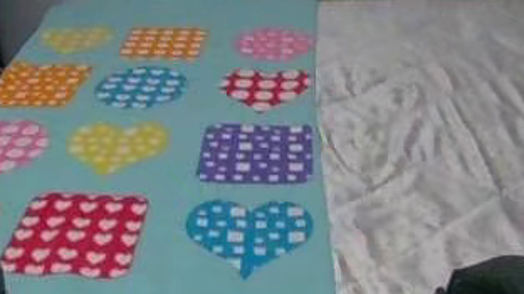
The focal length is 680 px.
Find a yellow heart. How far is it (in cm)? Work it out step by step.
Pixel: (108, 147)
Endpoints: (69, 148), (163, 148)
Apparent span = 163 - 69 = 94 px
True span ≈ 11.9 cm
Distance = focal length · true span / apparent span = 680 · 11.9 / 94 = 86.1 cm
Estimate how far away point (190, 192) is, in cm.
76.9
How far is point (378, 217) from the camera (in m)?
0.711
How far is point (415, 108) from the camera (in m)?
0.905
